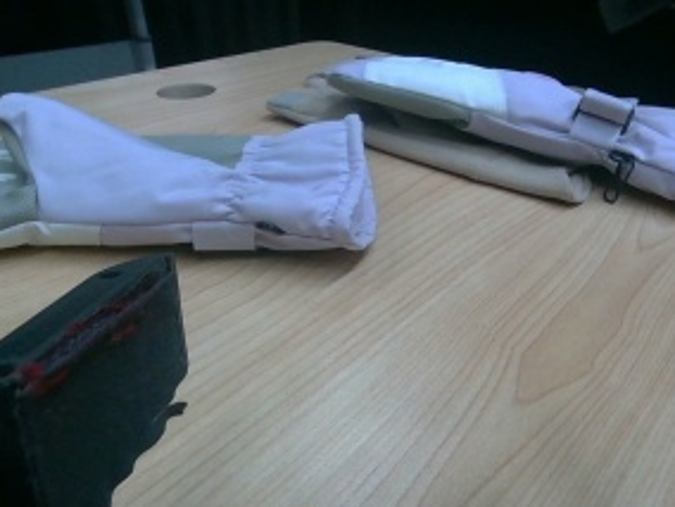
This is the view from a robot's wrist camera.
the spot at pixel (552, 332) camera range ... 19.2 centimetres.
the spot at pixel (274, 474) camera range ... 14.7 centimetres.
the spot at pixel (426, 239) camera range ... 25.3 centimetres.
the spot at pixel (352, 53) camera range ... 60.3 centimetres.
